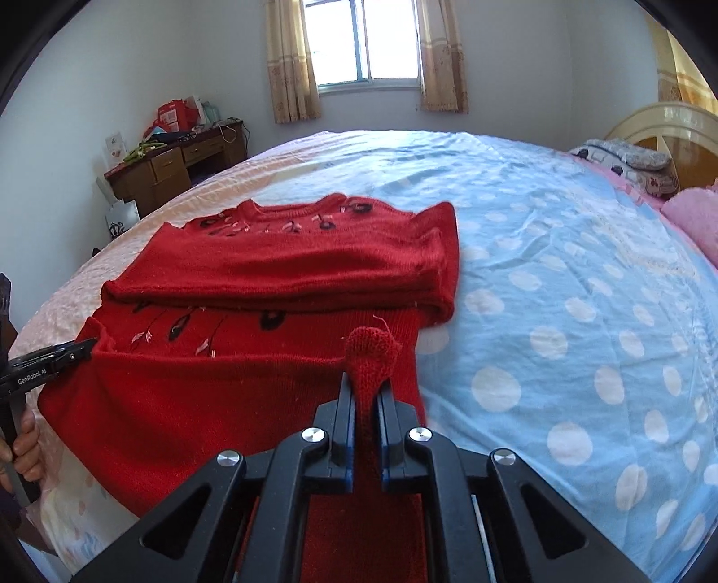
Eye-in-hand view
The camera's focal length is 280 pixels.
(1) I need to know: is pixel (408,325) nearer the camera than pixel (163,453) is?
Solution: No.
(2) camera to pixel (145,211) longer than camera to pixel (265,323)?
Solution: Yes.
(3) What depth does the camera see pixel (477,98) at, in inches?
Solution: 57.1 inches.
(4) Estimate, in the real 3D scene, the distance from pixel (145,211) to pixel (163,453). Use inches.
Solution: 79.7 inches.
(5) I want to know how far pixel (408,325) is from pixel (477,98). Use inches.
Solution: 85.4 inches.
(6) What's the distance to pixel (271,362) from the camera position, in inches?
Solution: 5.2 inches.
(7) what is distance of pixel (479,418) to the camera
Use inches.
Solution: 5.1 inches.
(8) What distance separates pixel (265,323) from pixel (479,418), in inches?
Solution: 5.8 inches.
